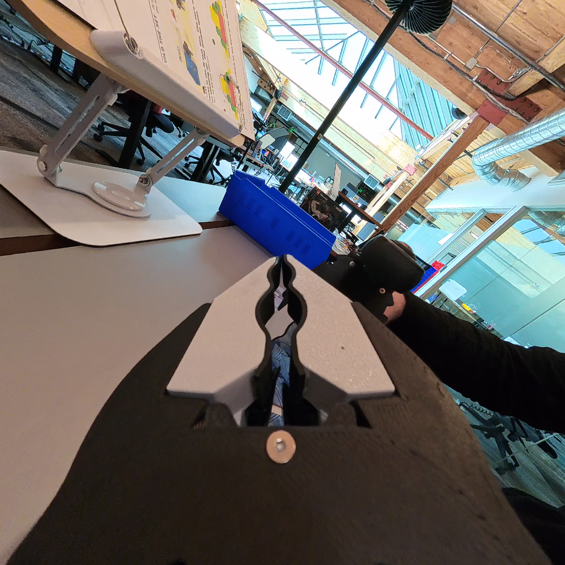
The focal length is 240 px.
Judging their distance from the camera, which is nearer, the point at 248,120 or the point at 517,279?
the point at 248,120

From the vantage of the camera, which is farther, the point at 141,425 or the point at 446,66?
the point at 446,66

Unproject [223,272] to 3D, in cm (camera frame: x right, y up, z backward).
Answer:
(-9.2, 1.6, -36.9)

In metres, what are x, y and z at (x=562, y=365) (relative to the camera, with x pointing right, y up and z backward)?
(0.367, -0.109, -0.310)

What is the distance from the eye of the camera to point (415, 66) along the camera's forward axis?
10.508 feet

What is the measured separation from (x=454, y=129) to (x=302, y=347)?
206.95 inches

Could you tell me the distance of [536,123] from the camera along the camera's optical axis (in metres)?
2.419

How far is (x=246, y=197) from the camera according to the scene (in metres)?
0.532

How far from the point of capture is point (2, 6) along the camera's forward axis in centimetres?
350.5

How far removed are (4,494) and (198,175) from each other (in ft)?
10.808

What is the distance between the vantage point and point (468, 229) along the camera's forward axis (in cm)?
445.0

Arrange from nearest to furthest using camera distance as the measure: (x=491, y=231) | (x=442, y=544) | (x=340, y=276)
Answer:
(x=442, y=544), (x=340, y=276), (x=491, y=231)

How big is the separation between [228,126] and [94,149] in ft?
8.374

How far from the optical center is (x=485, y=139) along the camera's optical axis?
3810 millimetres

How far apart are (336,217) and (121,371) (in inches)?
69.88

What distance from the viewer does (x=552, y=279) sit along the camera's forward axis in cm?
294.8

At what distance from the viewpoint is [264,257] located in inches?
20.47

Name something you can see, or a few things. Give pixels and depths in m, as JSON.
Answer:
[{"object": "white stand", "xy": [101, 195], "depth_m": 0.306}, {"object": "black pole", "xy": [341, 104], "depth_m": 1.367}, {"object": "puzzle", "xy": [279, 354], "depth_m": 0.299}, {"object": "blue bin", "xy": [275, 220], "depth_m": 0.532}, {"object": "printed sheet", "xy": [195, 55], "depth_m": 0.293}, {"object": "table", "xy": [91, 305], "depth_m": 0.199}]
